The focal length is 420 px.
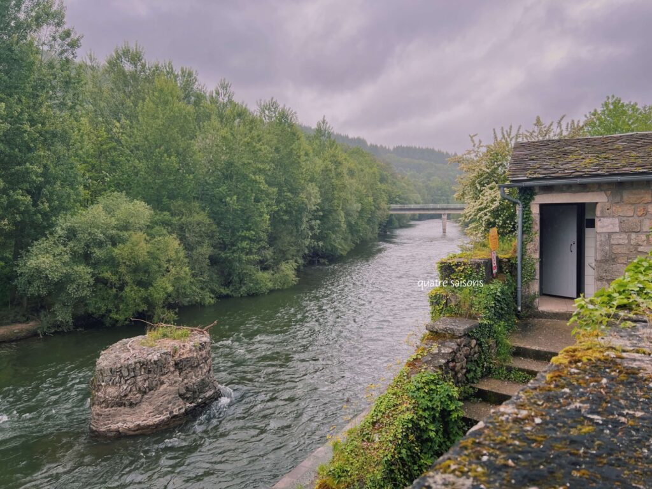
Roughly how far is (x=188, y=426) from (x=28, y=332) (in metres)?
11.6

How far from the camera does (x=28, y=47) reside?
18953mm

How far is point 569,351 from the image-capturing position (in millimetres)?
3332

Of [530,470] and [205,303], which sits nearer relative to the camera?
[530,470]

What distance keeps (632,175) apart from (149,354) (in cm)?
1172

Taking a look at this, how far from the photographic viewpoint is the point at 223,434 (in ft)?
33.5

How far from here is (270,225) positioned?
1292 inches

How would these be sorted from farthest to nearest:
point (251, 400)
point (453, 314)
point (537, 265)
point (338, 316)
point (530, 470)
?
point (338, 316) > point (251, 400) > point (537, 265) > point (453, 314) > point (530, 470)

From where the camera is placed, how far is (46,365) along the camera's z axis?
1471cm

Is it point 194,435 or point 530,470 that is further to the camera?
point 194,435

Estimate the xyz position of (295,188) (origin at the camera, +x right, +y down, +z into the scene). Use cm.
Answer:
(-247, -451, 3400)

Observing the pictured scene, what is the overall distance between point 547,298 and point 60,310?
60.1 ft

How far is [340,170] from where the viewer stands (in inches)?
1805

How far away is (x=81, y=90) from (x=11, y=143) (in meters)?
6.24

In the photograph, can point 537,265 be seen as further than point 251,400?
No

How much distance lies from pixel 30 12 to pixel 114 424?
2063 centimetres

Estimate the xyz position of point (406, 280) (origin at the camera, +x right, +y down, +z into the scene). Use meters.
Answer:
(5.31, 2.37, 28.00)

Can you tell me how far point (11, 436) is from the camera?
33.5 ft

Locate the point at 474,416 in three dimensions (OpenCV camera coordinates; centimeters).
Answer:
(219, 253, 625)

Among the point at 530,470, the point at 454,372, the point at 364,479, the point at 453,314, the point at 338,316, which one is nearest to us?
the point at 530,470

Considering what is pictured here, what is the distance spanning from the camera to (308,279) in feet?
99.6

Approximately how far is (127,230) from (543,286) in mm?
17792

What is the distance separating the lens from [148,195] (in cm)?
2472
